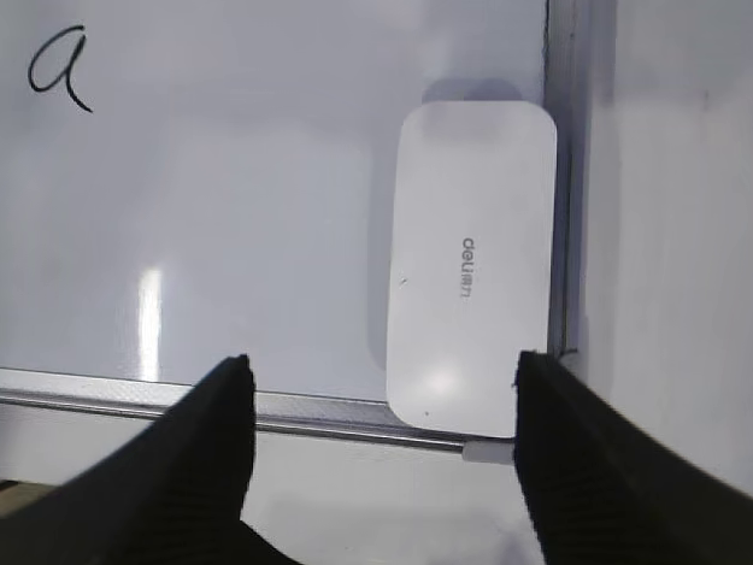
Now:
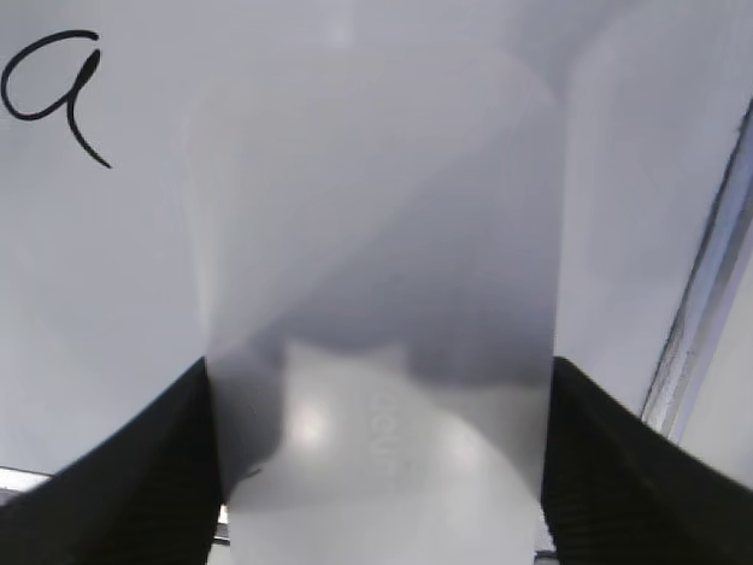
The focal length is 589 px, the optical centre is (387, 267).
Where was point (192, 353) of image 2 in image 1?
[152, 252]
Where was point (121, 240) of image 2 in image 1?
[100, 166]
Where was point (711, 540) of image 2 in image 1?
on the gripper
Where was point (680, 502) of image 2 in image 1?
on the gripper
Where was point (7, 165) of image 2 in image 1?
[30, 127]
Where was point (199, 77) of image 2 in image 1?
[147, 37]
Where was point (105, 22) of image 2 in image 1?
[89, 17]
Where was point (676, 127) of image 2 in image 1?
out of view
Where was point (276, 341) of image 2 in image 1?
out of view
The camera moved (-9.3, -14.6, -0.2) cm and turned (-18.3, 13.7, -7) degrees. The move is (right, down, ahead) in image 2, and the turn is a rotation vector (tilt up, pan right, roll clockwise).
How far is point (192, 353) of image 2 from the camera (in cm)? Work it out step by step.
Same point in image 1: (152, 252)
Lens distortion: small
Without the rotation = (152, 252) rotated by (18.3, -13.7, 7) degrees = (-43, -9)
Shift in y = -9 − 353 = -362 px
Pixels from centre = -9 − 267 = -276 px
Depth = (focal length × move down − pixels from centre × move ahead) ÷ shift = (589 × (-14.6) − (-276) × (-0.2)) ÷ (-362) = (-8599.4 − 55.2) ÷ (-362) = -8654.6 ÷ (-362) = 23.9 cm
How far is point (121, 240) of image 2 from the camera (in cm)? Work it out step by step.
Same point in image 1: (100, 166)
Lens distortion: small
Without the rotation = (100, 166) rotated by (18.3, -13.7, 7) degrees = (-129, -147)
Shift in y = -147 − 240 = -387 px
Pixels from centre = -147 − 267 = -414 px
Depth = (focal length × move down − pixels from centre × move ahead) ÷ shift = (589 × (-14.6) − (-414) × (-0.2)) ÷ (-387) = (-8599.4 − 82.8) ÷ (-387) = -8682.2 ÷ (-387) = 22.4 cm
